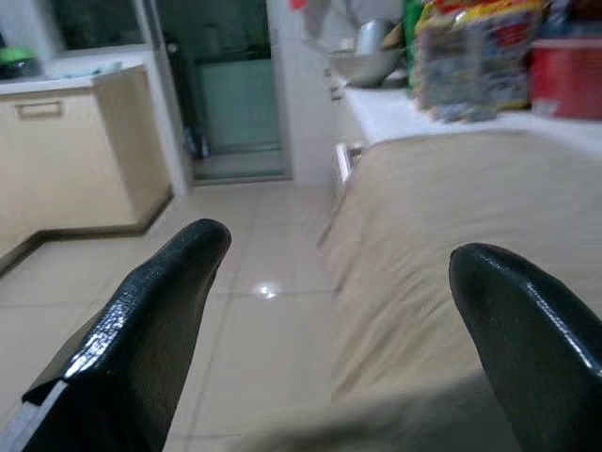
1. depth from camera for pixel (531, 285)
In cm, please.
7
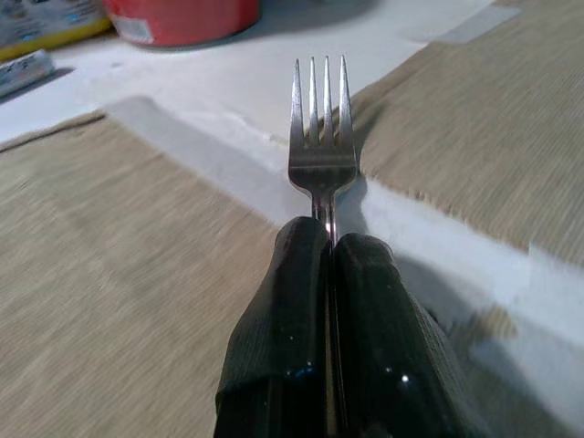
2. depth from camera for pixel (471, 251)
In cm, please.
12
